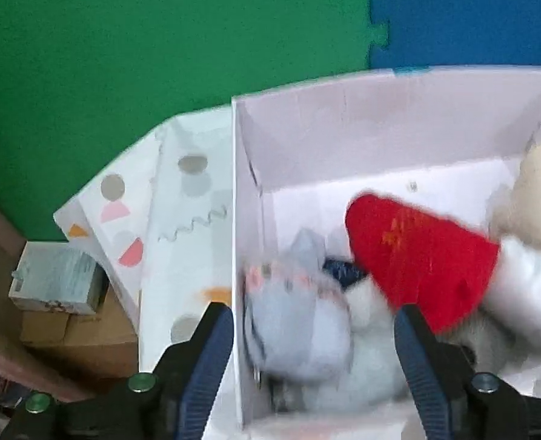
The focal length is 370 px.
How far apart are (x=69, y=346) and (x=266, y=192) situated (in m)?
0.440

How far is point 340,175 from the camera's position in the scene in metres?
0.314

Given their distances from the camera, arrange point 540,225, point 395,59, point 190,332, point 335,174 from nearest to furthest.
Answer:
point 540,225 → point 190,332 → point 335,174 → point 395,59

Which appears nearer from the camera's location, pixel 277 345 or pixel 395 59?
pixel 277 345

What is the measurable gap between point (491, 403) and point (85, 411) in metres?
0.091

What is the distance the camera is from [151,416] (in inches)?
2.80

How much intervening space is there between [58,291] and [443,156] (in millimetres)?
572

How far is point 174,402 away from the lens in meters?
0.073

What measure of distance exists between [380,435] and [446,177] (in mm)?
226

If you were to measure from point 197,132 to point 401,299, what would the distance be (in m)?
0.286

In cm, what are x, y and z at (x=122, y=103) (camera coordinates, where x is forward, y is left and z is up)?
(42.2, 18.7, 14.1)

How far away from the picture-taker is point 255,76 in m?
0.414

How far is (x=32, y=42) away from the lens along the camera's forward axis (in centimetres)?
33.6

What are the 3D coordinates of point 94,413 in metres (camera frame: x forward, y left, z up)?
(0.072, 0.042, -0.045)

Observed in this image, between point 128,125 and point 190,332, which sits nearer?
point 190,332

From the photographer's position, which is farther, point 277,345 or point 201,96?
point 201,96

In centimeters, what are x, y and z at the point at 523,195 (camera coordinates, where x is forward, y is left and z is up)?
(23.9, -19.4, 1.8)

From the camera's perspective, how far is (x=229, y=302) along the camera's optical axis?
10.88 inches

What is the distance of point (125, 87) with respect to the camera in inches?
15.97

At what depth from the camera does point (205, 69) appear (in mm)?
401

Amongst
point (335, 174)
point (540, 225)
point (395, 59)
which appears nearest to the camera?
point (540, 225)

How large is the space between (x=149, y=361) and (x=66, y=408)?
0.202 m

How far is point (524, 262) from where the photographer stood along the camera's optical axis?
0.163 meters
